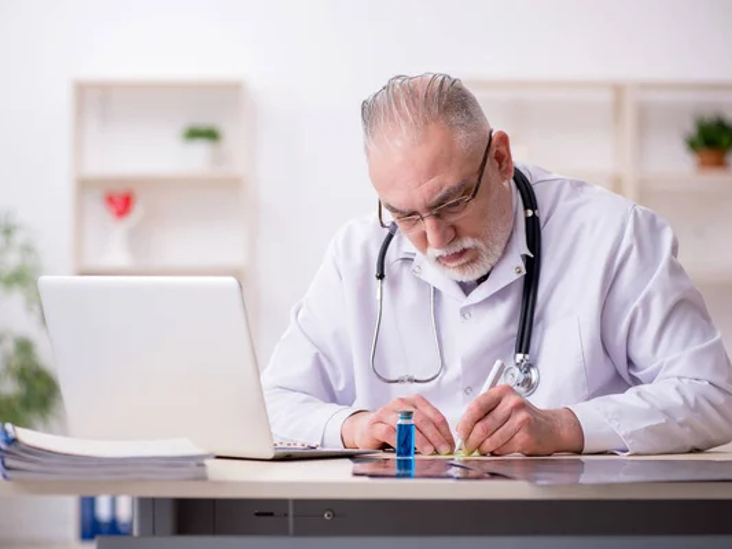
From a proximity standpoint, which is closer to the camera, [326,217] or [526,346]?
[526,346]

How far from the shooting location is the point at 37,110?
501 cm

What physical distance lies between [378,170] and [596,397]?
568 mm

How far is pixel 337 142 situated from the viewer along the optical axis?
4.97 metres

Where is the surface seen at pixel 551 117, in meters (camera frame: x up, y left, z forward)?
(0.69, -0.81, 5.04)

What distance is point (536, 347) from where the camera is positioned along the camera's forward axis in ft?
6.99

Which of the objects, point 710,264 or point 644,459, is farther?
point 710,264

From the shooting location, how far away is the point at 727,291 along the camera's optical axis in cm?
508

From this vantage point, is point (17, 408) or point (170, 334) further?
point (17, 408)

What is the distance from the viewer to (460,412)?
2.15 meters

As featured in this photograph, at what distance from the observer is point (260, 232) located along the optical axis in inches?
197

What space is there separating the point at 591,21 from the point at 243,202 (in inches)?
67.3

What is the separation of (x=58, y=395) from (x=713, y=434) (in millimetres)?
3350

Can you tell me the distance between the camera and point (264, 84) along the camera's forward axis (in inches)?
197

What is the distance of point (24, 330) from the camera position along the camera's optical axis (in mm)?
5014

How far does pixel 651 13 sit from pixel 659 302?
3.30 meters

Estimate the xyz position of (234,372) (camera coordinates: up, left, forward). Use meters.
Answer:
(-0.13, 0.17, 1.52)

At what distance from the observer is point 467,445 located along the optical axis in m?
1.70

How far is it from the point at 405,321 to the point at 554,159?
2960mm

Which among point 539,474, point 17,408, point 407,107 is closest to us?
point 539,474

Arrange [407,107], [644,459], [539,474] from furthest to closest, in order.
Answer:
[407,107] → [644,459] → [539,474]

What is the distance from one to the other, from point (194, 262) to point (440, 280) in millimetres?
2906

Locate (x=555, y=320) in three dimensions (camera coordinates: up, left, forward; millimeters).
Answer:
(-85, -349, 2124)
